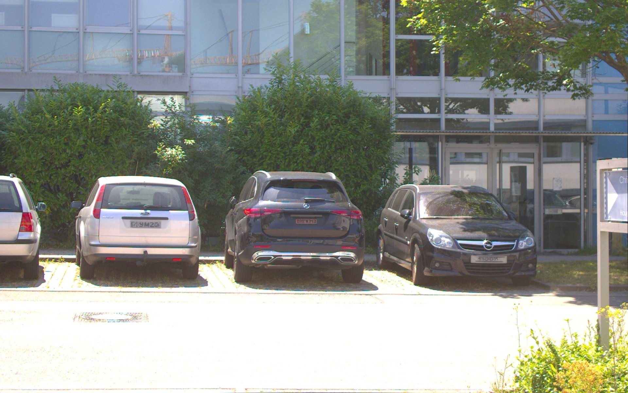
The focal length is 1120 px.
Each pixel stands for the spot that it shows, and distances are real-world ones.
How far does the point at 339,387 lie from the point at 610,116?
19.7 m

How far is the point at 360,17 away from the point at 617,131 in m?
6.79

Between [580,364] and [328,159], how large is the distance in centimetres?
1440

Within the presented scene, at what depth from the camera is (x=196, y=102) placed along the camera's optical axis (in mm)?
25786

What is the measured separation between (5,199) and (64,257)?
14.3 ft

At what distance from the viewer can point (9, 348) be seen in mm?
10059

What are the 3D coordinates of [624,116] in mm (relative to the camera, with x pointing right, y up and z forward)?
(7538, 1811, 27000)

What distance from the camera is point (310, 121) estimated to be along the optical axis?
21.9 m

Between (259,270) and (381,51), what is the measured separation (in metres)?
16.0

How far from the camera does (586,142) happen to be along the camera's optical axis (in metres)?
27.8

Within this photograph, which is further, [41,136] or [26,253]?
[41,136]

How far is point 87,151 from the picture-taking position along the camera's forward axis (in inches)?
831

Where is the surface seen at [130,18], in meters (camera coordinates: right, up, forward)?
(-4.13, 3.93, 25.52)

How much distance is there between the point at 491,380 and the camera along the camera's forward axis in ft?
30.7

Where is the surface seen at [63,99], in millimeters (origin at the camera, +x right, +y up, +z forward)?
(-4799, 1782, 21679)

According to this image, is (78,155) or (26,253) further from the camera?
(78,155)

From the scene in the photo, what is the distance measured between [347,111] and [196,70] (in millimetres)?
5057

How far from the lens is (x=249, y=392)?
8.19 meters

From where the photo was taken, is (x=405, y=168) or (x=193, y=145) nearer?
(x=193, y=145)

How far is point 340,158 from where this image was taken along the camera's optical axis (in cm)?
2196

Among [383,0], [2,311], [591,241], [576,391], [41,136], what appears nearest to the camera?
[576,391]

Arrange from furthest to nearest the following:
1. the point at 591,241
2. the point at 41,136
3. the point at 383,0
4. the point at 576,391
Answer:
the point at 383,0 > the point at 591,241 > the point at 41,136 > the point at 576,391

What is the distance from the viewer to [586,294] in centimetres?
1574
